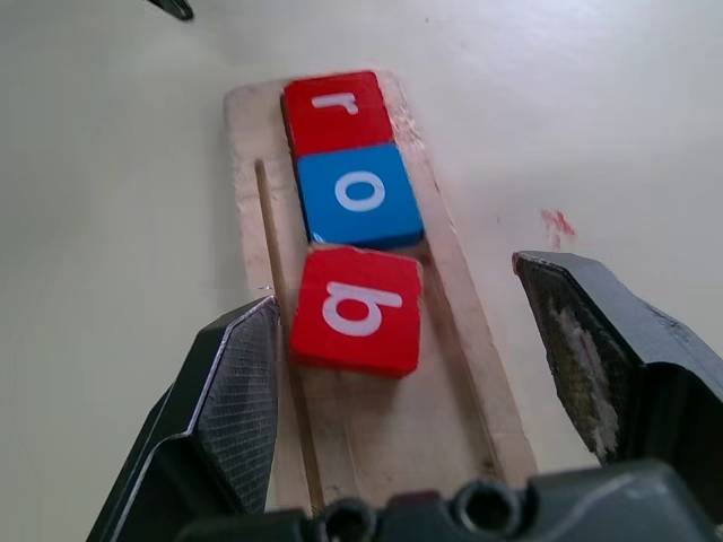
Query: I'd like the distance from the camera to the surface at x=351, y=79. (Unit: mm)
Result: 149 millimetres
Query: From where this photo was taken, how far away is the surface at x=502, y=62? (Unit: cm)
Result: 16.8 centimetres
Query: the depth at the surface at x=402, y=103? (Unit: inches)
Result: 6.0 inches
